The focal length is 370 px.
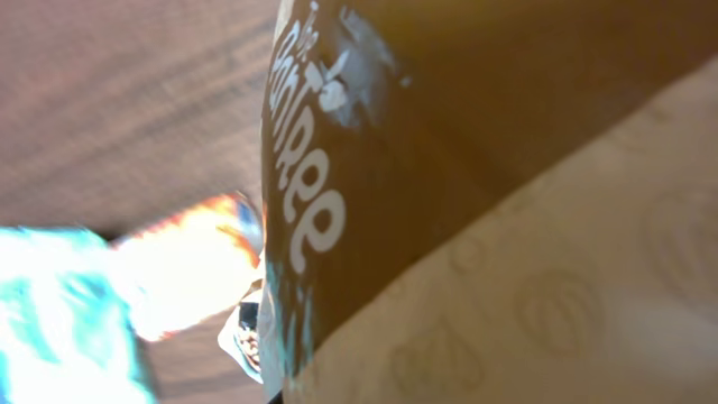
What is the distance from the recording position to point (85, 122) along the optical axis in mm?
209

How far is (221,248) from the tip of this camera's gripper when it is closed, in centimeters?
11.1

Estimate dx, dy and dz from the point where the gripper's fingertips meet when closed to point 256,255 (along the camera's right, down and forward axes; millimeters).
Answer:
(-52, -7, 88)

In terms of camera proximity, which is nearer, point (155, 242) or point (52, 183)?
point (155, 242)

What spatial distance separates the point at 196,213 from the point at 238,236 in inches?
0.99

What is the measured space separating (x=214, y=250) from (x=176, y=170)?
0.060 m

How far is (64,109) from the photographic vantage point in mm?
209

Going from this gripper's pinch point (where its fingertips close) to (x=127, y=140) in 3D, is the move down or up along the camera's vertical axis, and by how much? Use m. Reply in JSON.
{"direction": "up", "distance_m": 0.070}

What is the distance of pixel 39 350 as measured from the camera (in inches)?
7.37

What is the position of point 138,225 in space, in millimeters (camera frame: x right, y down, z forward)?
(-130, 13, 212)

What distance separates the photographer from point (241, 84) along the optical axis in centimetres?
20.2

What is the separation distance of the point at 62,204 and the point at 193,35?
0.127 metres

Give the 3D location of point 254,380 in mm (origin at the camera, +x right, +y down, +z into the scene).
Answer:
(-63, 106, 215)

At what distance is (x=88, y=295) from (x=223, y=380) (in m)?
0.089

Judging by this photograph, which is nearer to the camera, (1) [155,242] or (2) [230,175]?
(1) [155,242]

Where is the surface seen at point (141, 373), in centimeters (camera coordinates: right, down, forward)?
(-12.7, 9.9, 20.9)

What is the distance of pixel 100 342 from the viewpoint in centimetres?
19.1

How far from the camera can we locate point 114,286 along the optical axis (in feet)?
0.626

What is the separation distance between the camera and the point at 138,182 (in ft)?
0.689

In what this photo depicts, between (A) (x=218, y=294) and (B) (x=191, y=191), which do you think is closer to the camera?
(A) (x=218, y=294)

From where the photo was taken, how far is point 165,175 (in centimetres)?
20.9

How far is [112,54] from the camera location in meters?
0.205

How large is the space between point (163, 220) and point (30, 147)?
90 mm

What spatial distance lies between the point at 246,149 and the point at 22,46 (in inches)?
5.62
